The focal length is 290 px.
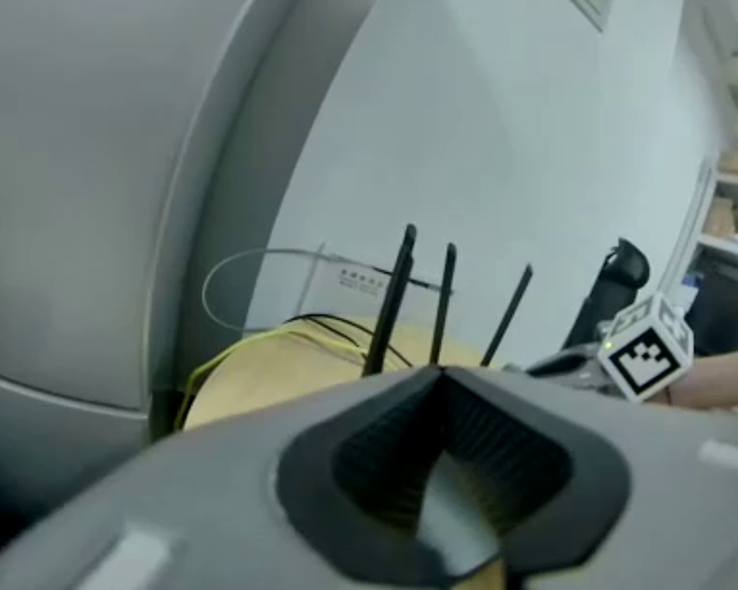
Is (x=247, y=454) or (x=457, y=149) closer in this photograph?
(x=247, y=454)

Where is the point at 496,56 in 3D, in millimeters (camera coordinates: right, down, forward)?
(235, -457, 403)

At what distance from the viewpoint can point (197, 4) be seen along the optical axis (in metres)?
0.12

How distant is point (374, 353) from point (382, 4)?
0.55 m

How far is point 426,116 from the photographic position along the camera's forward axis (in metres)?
0.45

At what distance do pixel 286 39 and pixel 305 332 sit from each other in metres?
0.61

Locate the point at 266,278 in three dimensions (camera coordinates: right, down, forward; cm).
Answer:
(-19.3, -2.6, 55.4)

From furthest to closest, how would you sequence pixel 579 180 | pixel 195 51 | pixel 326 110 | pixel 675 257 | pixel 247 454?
1. pixel 675 257
2. pixel 579 180
3. pixel 326 110
4. pixel 195 51
5. pixel 247 454

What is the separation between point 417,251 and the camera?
578 millimetres

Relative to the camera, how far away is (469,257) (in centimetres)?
60.3

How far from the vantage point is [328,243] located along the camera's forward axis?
21.35 inches

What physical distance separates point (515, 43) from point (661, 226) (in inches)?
52.76

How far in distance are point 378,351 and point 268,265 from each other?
15.54 inches

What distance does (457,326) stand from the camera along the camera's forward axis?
26.93 inches

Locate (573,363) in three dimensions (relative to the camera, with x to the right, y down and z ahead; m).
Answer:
(0.237, 0.094, 0.300)

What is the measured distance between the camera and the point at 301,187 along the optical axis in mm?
488

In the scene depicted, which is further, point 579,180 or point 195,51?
point 579,180

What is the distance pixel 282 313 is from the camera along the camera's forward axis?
0.59 metres

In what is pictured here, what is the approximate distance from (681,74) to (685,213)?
2.560 feet

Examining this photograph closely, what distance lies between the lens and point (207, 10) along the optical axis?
0.412ft

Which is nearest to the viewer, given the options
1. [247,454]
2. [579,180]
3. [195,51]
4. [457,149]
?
[247,454]

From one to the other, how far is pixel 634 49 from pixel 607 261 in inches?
27.65

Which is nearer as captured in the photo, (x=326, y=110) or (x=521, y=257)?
(x=326, y=110)
